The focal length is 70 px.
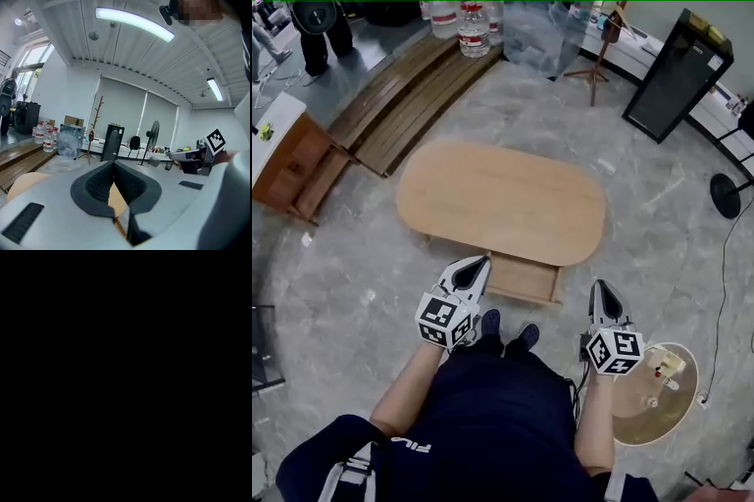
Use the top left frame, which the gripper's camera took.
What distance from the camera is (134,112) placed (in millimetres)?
2652

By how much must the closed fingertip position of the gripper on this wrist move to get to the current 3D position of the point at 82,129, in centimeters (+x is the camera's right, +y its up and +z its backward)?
(-106.0, -5.6, -157.7)

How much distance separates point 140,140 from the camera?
279.4 centimetres

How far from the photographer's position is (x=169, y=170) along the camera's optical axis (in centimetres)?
228.8

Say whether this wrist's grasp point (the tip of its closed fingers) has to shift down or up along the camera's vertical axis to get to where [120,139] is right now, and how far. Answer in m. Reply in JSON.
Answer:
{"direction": "down", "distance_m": 0.298}

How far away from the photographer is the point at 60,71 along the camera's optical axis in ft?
5.243

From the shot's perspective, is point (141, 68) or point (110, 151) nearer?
point (110, 151)

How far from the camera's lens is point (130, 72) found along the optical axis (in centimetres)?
220.7

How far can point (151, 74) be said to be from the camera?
2.205m

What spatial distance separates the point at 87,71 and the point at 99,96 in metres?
0.966

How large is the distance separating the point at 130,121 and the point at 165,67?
6.637 feet

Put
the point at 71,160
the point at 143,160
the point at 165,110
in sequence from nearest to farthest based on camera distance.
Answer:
the point at 71,160
the point at 143,160
the point at 165,110

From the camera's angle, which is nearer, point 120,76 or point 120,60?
point 120,60

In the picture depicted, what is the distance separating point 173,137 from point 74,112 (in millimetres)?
4117

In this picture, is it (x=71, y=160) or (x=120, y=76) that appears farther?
(x=120, y=76)

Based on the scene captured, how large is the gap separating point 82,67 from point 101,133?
235.6cm

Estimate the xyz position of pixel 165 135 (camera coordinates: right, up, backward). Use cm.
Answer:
(180.7, -47.9, -312.7)

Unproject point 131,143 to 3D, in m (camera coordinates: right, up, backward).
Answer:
(0.234, -0.647, -2.525)

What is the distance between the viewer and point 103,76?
2.214 m

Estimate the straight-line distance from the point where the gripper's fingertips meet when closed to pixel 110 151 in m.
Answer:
1.773

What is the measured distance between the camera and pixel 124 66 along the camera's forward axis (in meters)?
2.048

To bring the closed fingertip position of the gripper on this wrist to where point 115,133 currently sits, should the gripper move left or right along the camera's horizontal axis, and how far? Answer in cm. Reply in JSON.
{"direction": "left", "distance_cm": 22.6}

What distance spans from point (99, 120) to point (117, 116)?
24.24 inches

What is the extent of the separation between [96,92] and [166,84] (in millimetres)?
2600

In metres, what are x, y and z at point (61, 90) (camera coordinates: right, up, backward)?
(-1.968, 1.121, -1.704)

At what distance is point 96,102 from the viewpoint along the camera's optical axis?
88.08 inches

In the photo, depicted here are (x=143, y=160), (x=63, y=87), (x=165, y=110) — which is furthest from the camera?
(x=165, y=110)
